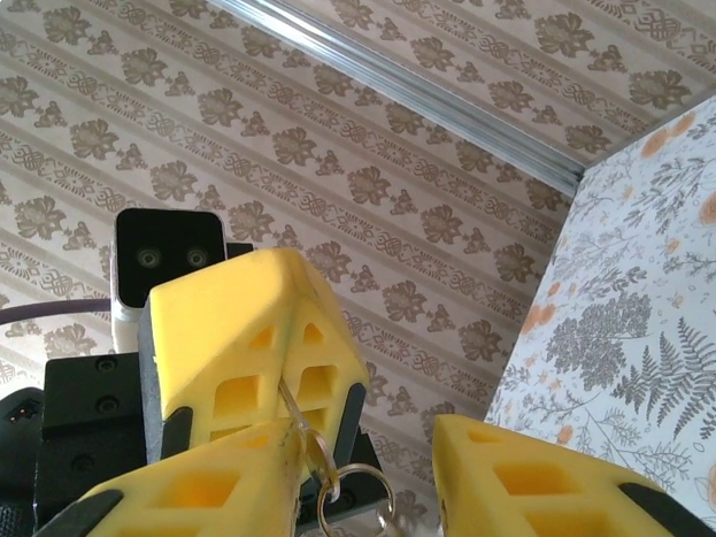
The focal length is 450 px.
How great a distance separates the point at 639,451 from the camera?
1.114 ft

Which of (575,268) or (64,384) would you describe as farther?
(575,268)

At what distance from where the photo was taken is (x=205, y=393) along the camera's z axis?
0.312ft

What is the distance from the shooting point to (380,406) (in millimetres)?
683

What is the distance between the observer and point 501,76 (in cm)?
65.4

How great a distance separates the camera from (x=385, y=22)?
0.662 m

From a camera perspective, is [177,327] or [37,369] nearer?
[177,327]

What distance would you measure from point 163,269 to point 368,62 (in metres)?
0.667

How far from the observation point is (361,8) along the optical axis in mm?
661

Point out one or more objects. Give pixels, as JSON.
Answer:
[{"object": "key ring", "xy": [361, 486]}]

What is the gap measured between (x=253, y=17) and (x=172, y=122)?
0.227 meters

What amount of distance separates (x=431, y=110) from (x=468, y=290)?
12.10 inches

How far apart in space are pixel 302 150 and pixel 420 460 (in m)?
0.519

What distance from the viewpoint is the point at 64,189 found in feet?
2.211

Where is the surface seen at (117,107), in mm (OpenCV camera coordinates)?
(-379, -254, 704)

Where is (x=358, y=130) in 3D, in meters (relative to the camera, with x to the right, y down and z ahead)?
(0.000, -0.230, 0.747)

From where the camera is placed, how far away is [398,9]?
24.72 inches

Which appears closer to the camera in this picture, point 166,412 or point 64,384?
point 166,412
